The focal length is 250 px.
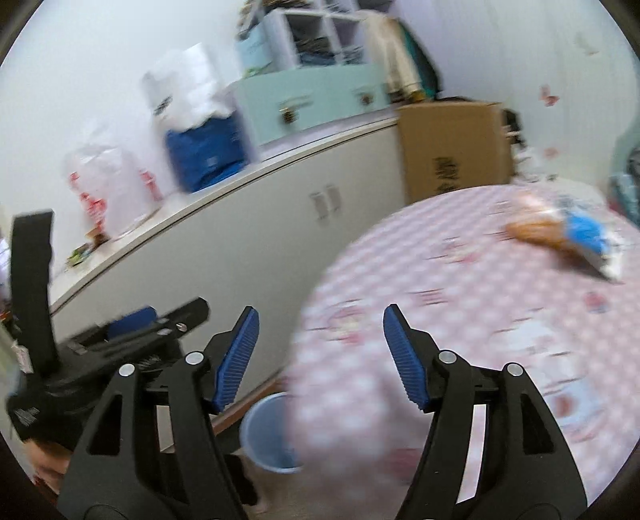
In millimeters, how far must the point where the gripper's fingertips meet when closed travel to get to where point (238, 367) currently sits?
59

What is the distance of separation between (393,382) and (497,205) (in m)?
0.316

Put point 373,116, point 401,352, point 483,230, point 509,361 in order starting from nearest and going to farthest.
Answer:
point 401,352
point 509,361
point 483,230
point 373,116

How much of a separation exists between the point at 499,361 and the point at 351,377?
0.117m

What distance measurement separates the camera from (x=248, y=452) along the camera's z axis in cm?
44.4

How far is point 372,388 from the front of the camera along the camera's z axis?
6.11 inches

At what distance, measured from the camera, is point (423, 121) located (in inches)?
33.90

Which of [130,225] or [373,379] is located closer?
[373,379]

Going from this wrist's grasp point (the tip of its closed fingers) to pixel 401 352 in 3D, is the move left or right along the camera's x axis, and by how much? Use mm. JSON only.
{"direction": "right", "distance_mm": 30}

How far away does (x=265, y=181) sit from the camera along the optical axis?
2.194 ft

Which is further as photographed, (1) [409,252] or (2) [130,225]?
(2) [130,225]

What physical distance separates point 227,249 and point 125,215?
0.335m

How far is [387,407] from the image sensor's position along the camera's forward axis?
139 millimetres

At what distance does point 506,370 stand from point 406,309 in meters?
0.153

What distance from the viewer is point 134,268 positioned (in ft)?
1.552

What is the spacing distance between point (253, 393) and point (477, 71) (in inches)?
80.30

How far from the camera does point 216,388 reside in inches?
2.48

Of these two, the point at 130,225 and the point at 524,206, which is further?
the point at 130,225

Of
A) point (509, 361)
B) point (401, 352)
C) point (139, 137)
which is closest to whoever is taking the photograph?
point (401, 352)

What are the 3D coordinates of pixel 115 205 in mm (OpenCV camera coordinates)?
(-579, -115, 505)

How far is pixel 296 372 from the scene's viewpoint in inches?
7.20

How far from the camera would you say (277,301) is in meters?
0.799

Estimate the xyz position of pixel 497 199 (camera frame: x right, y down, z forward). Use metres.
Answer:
(0.289, -0.078, 0.325)

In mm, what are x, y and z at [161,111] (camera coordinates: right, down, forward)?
(-531, -447, 595)

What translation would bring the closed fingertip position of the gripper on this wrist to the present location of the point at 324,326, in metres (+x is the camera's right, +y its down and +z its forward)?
(0.001, 0.038, 0.092)

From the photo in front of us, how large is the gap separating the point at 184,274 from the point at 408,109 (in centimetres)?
102.2

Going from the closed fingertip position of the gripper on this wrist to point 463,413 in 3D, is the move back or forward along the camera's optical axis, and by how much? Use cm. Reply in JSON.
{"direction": "back", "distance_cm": 8.2}
